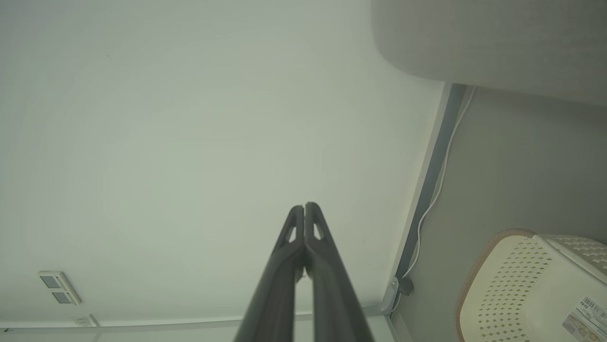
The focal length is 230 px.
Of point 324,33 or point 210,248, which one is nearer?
point 324,33

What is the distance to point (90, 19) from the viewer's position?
0.466 m

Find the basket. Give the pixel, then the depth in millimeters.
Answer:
(526, 290), 444 millimeters

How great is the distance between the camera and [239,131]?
24.57 inches

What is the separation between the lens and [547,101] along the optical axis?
42.2 cm

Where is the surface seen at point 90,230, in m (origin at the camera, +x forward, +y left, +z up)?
(0.706, 0.665, -0.129)

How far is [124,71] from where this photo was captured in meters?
0.523

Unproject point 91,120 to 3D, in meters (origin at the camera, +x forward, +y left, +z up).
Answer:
(0.563, 0.529, 0.172)

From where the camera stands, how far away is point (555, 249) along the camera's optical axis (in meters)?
0.289

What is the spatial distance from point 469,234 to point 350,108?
0.479 metres

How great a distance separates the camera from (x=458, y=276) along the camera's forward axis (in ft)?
2.217

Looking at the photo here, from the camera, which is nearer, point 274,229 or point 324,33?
point 324,33

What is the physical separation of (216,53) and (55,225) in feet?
2.364

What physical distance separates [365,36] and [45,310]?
145.1 cm

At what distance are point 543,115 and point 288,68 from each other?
0.545 meters

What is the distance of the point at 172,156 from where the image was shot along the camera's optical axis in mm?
635

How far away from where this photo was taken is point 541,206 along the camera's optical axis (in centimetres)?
44.3

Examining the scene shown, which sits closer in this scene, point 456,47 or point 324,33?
point 456,47
